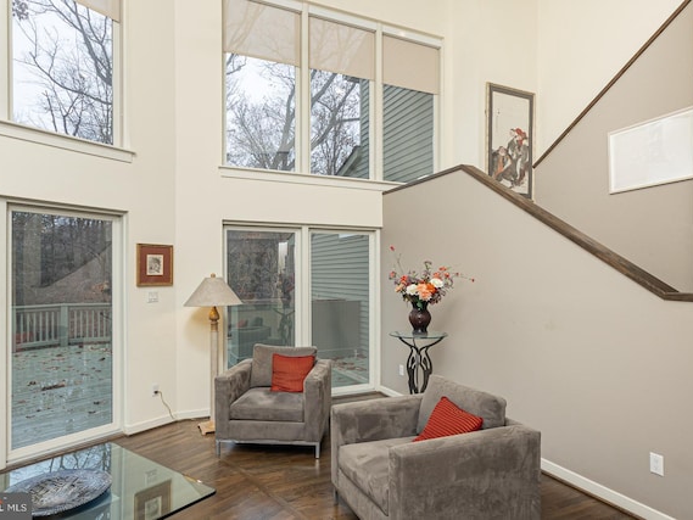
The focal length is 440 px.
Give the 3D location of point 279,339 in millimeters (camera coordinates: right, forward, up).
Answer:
(-728, 4763, -858)

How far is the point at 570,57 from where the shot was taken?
5.07 meters

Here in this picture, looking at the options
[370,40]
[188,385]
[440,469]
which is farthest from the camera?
[370,40]

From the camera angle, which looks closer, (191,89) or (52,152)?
(52,152)

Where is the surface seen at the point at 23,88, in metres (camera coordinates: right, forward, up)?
(-2.44, 3.28, 1.30)

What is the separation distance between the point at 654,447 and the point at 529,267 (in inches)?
50.8

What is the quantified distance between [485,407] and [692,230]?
2.14m

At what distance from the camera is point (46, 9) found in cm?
343

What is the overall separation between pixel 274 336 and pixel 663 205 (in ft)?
12.0

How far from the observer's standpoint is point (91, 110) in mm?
3705

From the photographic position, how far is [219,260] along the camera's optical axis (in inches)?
172

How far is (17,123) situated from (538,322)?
13.0ft

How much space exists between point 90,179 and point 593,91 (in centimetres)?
501

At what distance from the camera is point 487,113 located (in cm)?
521

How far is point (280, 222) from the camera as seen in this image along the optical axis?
15.2ft

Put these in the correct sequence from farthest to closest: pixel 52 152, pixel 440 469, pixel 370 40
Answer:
pixel 370 40
pixel 52 152
pixel 440 469

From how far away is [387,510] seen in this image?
6.92 ft

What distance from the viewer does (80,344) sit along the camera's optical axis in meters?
3.66

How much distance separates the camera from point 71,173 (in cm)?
342

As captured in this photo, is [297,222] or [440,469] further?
[297,222]

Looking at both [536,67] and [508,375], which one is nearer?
[508,375]

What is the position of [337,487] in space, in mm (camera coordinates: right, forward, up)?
(-52, 2628, -1359)

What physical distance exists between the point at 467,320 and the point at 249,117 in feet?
9.90
